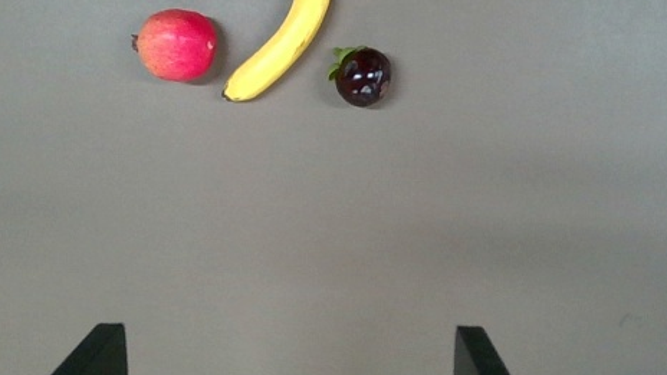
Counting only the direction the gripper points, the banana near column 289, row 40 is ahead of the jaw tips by 42.6 cm.
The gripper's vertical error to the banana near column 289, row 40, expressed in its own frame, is 13.2 cm up.
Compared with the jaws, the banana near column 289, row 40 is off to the left.
